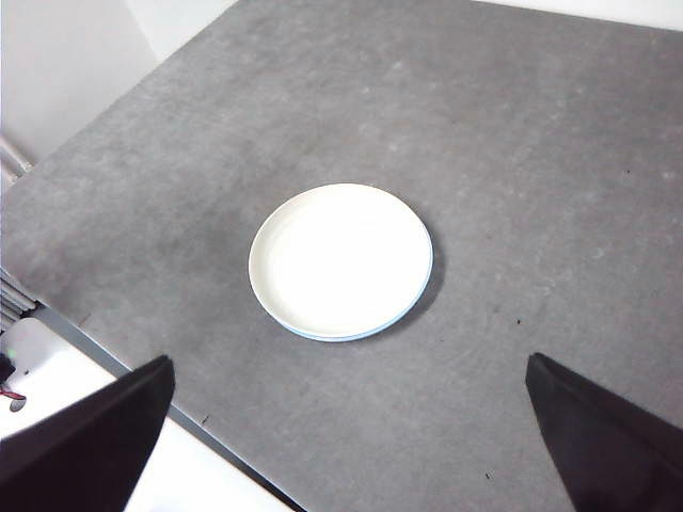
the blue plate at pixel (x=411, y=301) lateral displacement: Right: 0.063 m
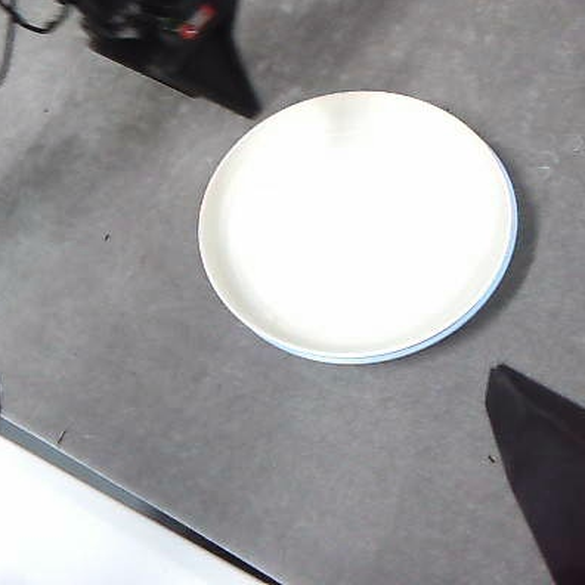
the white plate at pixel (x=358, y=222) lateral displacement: Right: 0.080 m
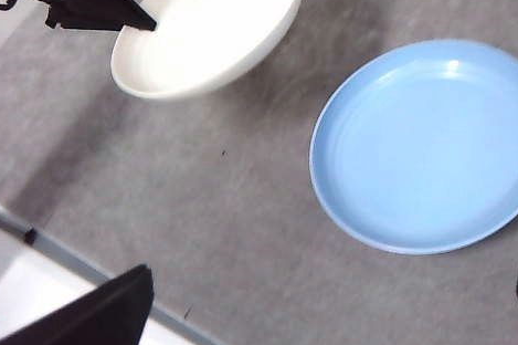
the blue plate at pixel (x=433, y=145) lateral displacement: Right: 0.084 m
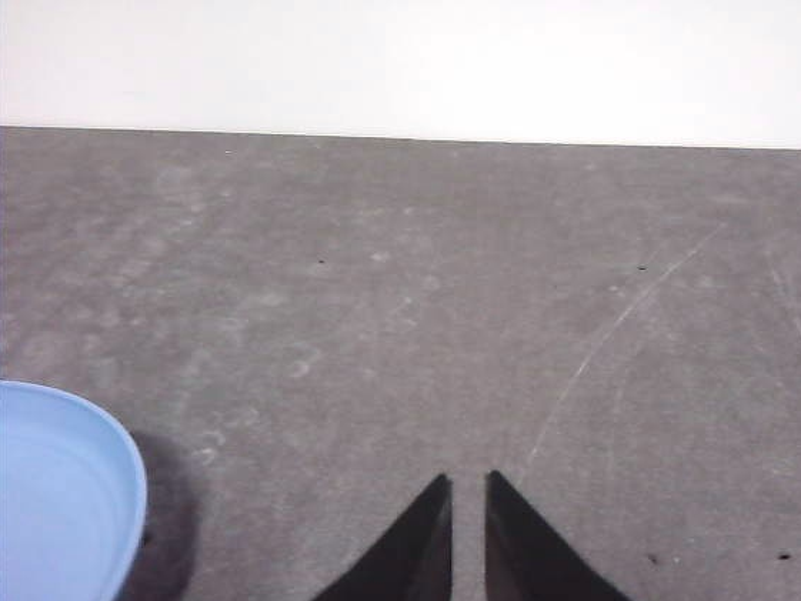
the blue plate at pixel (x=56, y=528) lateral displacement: Left: 0.157 m
